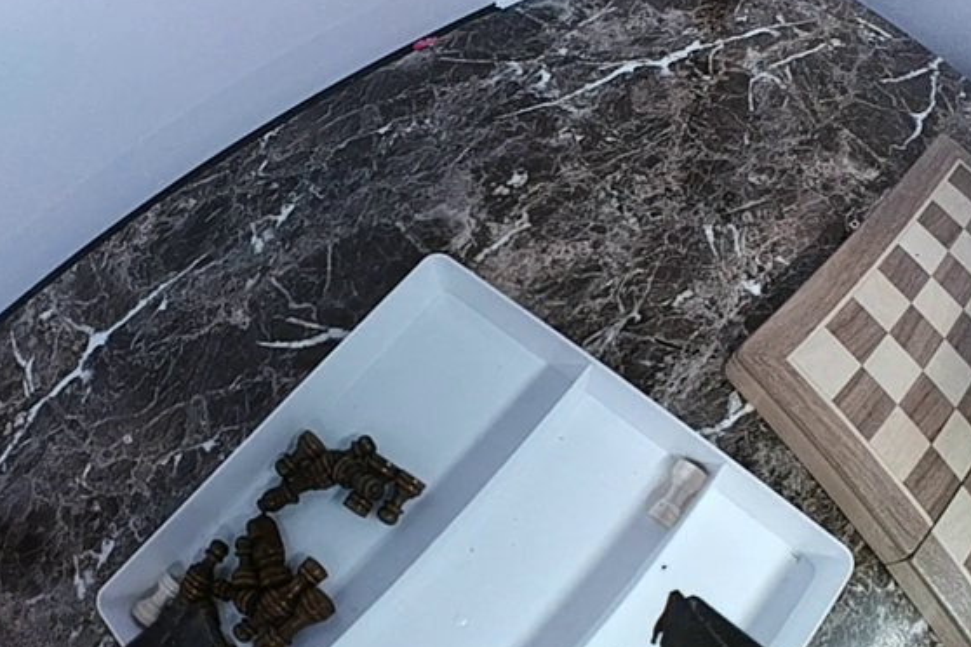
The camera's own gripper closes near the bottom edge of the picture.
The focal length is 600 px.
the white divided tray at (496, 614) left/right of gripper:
right
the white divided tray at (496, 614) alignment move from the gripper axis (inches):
1.3 to the right; 5.6 down
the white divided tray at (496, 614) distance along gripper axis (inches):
4.7
